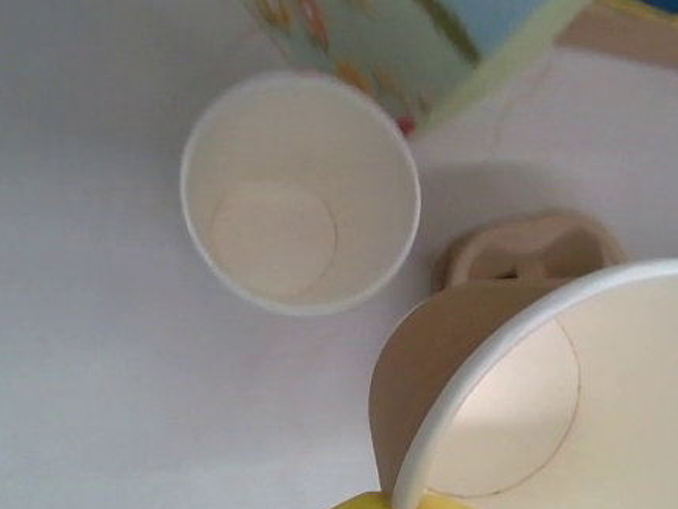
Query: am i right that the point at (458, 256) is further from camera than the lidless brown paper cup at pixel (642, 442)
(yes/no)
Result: Yes
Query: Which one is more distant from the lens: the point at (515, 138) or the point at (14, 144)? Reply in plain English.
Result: Given the point at (515, 138) and the point at (14, 144), the farther one from the lens is the point at (515, 138).
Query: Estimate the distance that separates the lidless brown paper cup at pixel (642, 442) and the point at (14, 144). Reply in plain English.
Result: The straight-line distance between the lidless brown paper cup at pixel (642, 442) and the point at (14, 144) is 30.7cm.
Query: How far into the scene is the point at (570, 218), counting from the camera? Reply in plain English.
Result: The range from the camera to the point at (570, 218) is 31.1cm.
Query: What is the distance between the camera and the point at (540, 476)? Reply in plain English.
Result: The range from the camera to the point at (540, 476) is 15.6cm.
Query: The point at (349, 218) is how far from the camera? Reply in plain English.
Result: In camera coordinates, the point at (349, 218) has a depth of 30.0cm.
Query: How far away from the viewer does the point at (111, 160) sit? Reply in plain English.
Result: The point at (111, 160) has a depth from the camera of 32.7cm.
